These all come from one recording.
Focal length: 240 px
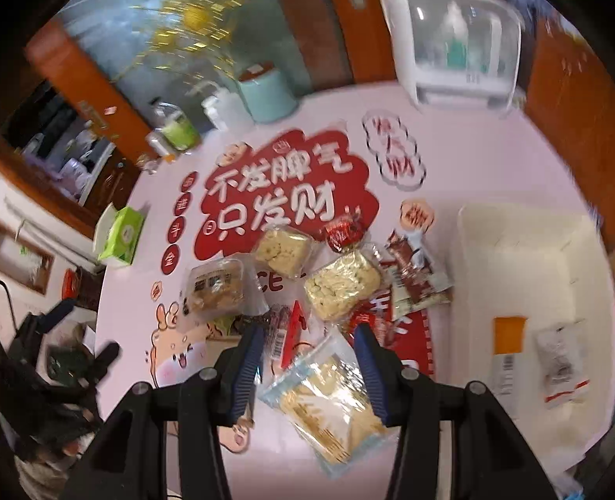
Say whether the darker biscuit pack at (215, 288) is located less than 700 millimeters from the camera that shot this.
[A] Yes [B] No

[A]

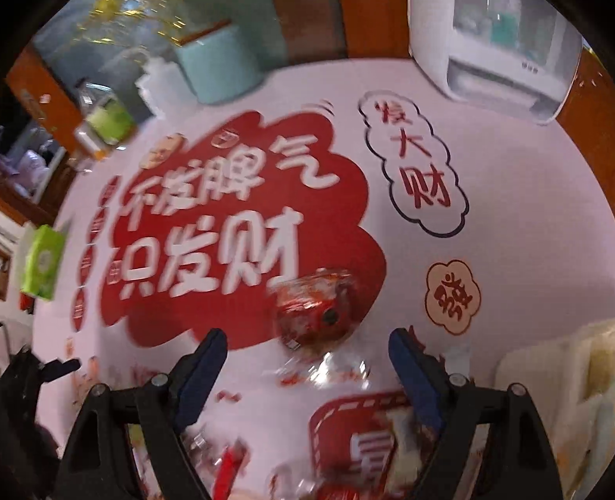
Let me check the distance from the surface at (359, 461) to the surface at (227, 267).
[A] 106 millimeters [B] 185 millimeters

[B]

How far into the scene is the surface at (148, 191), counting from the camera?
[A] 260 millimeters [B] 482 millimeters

[A]

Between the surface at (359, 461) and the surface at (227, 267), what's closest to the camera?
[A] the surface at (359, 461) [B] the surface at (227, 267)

[A]

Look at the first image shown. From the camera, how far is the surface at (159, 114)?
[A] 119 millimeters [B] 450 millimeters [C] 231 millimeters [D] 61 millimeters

[B]

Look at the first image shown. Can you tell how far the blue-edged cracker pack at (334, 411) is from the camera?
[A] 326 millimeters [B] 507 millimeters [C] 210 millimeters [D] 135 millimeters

[C]

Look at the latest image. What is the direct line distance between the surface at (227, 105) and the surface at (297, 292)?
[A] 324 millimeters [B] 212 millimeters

[A]

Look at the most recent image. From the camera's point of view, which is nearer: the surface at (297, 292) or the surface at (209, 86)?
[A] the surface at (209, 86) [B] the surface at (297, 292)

[B]

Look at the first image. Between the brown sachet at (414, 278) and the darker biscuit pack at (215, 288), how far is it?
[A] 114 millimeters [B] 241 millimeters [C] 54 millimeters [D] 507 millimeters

[B]

